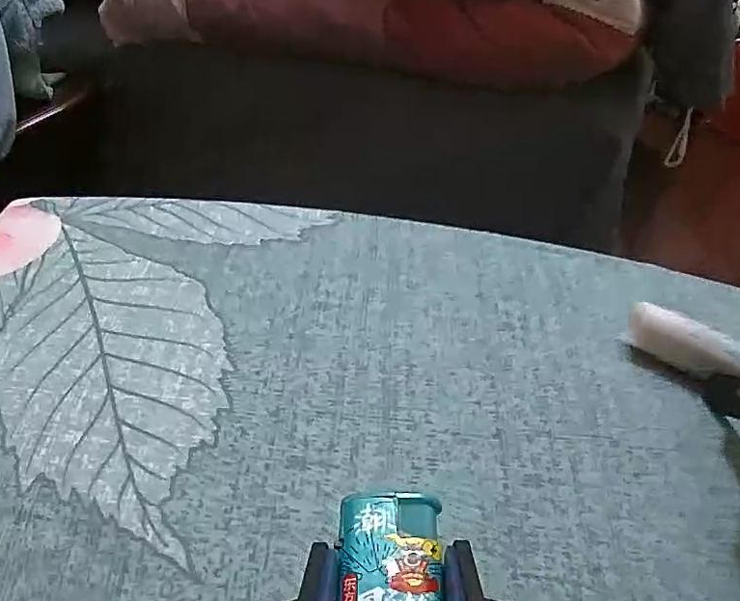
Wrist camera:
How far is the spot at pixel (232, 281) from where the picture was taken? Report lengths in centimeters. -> Maybe 25 cm.
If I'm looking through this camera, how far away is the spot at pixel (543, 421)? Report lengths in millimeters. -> Estimated at 206 mm.
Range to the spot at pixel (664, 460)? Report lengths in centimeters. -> It's 20 cm away.
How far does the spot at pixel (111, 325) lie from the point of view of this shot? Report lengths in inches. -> Roughly 9 in from the viewpoint.
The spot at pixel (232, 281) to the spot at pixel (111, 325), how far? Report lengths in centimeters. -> Straight line: 5 cm.
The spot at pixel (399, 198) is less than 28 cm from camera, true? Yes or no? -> No.
